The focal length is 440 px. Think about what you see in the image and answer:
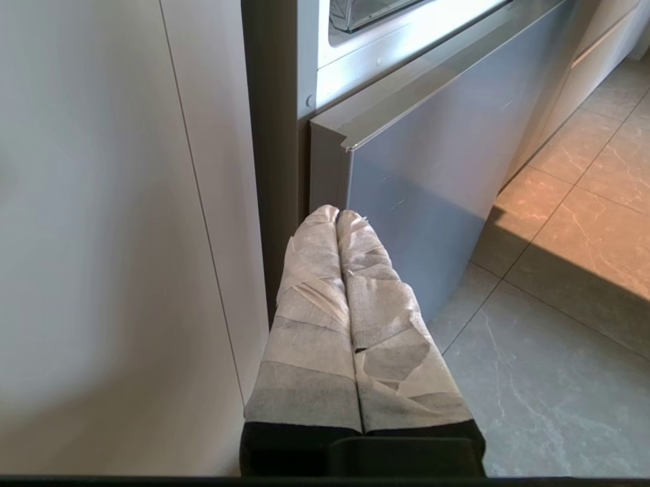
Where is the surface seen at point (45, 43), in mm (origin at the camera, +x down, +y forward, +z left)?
(-106, 225, 148)

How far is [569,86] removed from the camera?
1516 millimetres

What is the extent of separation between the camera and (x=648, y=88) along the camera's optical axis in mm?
2218

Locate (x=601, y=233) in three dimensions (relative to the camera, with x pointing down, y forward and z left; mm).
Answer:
(-35, 1539, -917)

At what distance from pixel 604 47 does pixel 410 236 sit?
1497mm

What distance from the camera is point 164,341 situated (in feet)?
1.46

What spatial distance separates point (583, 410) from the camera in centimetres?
111.3

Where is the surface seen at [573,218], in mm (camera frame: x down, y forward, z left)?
(-87, 1576, -845)

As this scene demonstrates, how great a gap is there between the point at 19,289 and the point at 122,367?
6.22 inches

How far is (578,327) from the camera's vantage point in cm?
127.5

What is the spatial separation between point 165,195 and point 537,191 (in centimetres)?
160.1

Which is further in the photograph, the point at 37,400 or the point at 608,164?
the point at 608,164

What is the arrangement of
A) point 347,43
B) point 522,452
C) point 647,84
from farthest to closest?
point 647,84 → point 522,452 → point 347,43

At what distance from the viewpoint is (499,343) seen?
122.2 centimetres

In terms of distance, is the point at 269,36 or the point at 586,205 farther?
the point at 586,205

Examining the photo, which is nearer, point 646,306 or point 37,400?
point 37,400

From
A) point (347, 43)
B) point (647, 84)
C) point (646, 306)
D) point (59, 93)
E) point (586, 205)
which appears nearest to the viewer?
point (59, 93)

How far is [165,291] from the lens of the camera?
407 mm

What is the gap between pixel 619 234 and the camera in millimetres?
1539

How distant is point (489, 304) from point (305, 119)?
1.06 metres

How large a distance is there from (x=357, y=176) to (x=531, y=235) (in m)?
1.27

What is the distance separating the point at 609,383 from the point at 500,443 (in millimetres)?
358

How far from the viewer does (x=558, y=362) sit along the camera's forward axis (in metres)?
1.20
